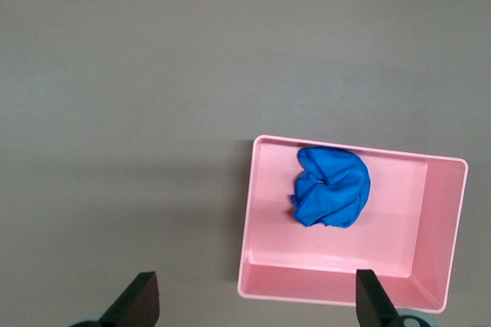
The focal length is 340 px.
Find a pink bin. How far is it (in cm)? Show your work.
Location: (401, 237)
Opposite edges: (246, 215), (455, 238)
Size in pixels = √((455 - 246)² + (238 - 215)²) = 210 px
Actual size ≈ 33.8 cm
Depth = focal length · actual size / size in pixels = 340 · 33.8 / 210 = 54.7 cm
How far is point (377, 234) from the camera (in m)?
0.603
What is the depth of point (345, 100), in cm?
57.8
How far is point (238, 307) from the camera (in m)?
0.601
